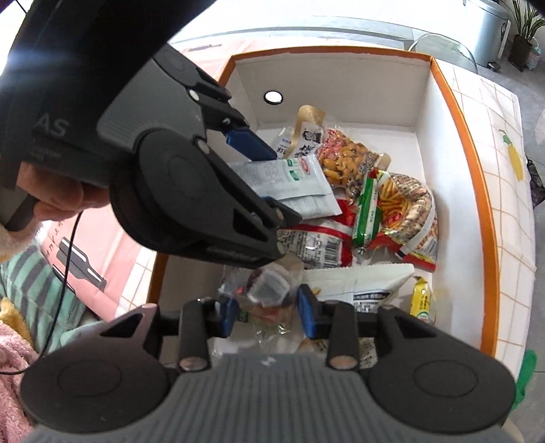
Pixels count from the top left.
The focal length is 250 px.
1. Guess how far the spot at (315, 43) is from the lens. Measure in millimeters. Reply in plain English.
The spot at (315, 43) sits 387 mm from the camera.
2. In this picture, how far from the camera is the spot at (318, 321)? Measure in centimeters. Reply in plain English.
The spot at (318, 321) sits 9.2 cm from the camera.
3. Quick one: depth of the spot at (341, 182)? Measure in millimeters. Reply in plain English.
The spot at (341, 182) is at a depth of 245 mm.
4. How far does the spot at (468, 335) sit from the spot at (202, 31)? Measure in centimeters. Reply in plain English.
Measured point to point, the spot at (202, 31) and the spot at (468, 335) are 206.4 cm apart.
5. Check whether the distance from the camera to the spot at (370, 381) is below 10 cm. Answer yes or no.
Yes.
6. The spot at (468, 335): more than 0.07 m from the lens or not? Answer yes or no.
Yes.
